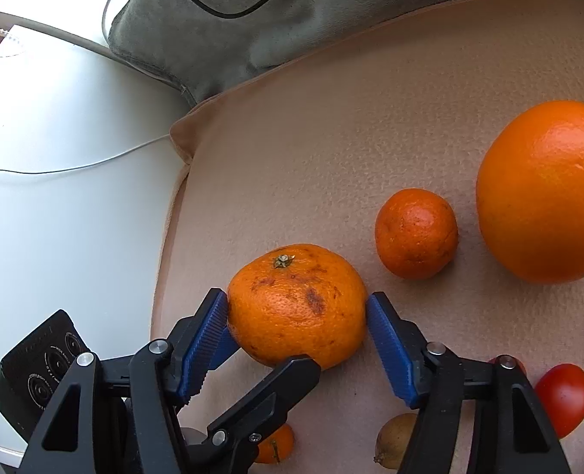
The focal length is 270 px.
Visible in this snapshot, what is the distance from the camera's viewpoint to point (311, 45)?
0.629ft

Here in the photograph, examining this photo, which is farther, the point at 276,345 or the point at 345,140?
the point at 345,140

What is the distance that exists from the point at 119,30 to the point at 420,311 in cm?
39.4

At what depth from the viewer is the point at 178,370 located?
0.066 meters

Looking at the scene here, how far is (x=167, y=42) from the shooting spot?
0.214 meters

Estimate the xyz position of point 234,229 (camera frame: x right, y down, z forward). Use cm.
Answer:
(-5.2, -0.7, 23.7)

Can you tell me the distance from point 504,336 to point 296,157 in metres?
0.184

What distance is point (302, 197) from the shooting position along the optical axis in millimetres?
190

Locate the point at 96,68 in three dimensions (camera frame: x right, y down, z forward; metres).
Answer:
(-0.264, -0.222, 0.227)

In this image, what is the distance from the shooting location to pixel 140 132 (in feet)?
0.969

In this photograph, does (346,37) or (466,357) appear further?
(346,37)

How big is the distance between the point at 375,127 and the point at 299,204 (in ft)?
0.249

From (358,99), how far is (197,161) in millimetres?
239

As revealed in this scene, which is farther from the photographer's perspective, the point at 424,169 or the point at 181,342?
the point at 424,169

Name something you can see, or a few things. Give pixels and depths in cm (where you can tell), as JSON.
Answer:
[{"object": "peach cloth", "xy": [379, 119], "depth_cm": 15.6}, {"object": "medium mandarin", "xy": [415, 233], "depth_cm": 10.0}, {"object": "large smooth orange", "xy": [555, 192]}]

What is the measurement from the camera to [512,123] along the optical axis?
6.0 centimetres

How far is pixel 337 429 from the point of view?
12.6 centimetres

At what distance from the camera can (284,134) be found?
21.8 cm
